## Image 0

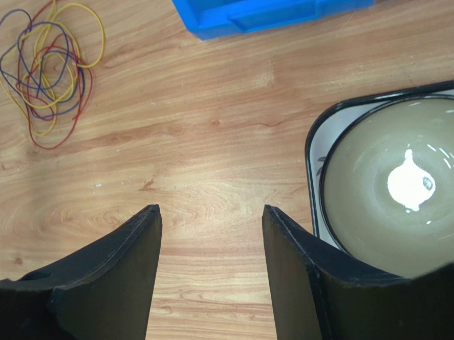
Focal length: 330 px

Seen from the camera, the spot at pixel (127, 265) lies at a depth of 0.09m.
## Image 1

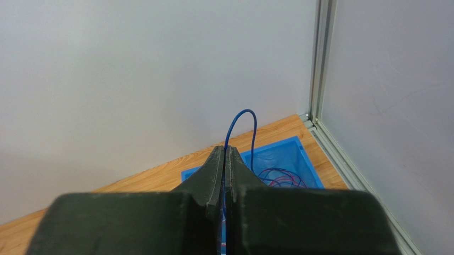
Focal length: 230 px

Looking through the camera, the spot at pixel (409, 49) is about 0.35m away.
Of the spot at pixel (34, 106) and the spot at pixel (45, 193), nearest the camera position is the spot at pixel (34, 106).
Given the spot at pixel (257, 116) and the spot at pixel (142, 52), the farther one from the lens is the spot at pixel (257, 116).
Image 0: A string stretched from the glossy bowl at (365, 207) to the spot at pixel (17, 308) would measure 0.27m.
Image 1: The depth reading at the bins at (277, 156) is 0.60m.
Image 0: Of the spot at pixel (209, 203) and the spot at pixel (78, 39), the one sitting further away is the spot at pixel (78, 39).
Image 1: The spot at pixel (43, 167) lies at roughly 0.62m from the camera.
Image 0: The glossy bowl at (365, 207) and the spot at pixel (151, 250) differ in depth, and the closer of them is the spot at pixel (151, 250).
